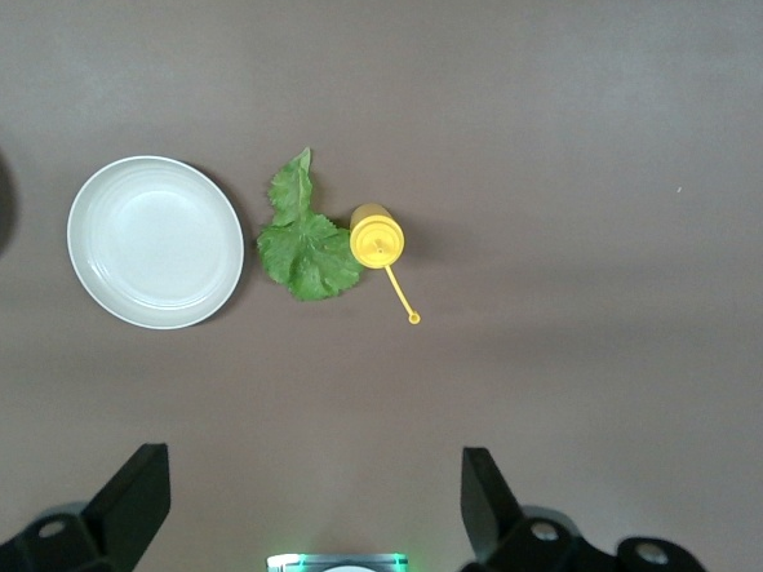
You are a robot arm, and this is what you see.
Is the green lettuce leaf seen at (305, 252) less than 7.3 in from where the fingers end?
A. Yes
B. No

B

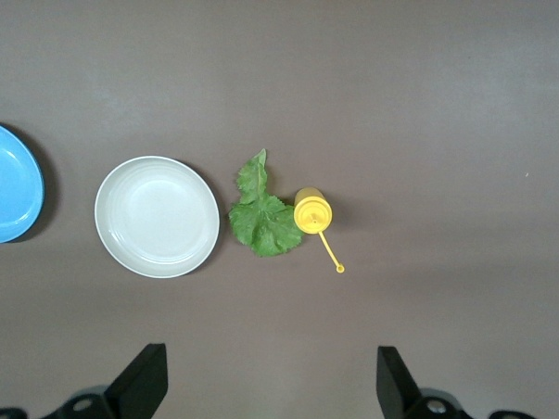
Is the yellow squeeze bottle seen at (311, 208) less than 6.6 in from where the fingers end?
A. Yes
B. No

B

